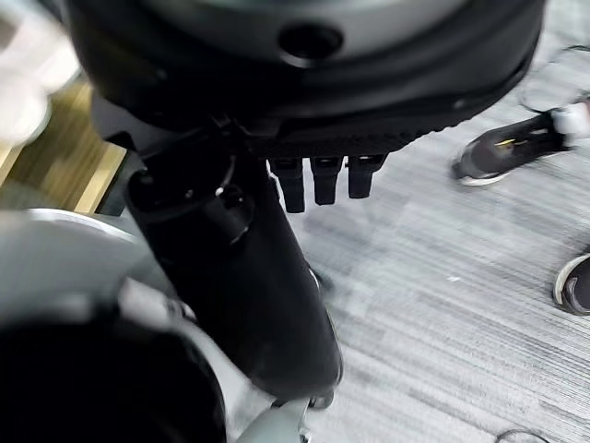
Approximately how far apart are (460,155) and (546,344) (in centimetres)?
42.3

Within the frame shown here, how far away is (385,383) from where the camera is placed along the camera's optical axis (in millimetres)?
556

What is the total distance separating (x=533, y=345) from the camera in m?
0.54

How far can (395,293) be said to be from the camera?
0.59m

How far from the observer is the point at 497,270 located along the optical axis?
57.9 cm

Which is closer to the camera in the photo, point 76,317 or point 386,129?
point 386,129

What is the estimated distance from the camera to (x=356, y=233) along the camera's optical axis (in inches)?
24.47

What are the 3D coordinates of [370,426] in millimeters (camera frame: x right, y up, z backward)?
(150, -384, -544)

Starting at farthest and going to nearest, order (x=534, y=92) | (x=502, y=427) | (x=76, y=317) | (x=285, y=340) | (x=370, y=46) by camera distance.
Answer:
(x=534, y=92)
(x=502, y=427)
(x=76, y=317)
(x=285, y=340)
(x=370, y=46)

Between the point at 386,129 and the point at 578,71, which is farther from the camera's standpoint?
the point at 578,71

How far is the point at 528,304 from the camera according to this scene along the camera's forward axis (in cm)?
56.0

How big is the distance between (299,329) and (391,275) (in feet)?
1.83

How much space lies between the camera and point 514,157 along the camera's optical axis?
51.6cm

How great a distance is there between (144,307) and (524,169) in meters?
0.78

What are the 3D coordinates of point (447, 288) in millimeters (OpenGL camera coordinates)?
(321, -122, -581)

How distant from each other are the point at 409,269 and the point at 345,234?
0.505 feet

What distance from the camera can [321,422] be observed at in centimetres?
55.2

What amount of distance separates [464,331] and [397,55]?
2.146 ft

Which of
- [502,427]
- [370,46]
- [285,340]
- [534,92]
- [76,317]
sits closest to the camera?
[370,46]

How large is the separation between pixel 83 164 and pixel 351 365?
70.3cm

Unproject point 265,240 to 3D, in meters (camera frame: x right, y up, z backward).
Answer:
(-0.007, -0.003, -0.067)

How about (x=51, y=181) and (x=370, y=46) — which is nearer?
(x=370, y=46)

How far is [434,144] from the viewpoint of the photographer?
65.1cm
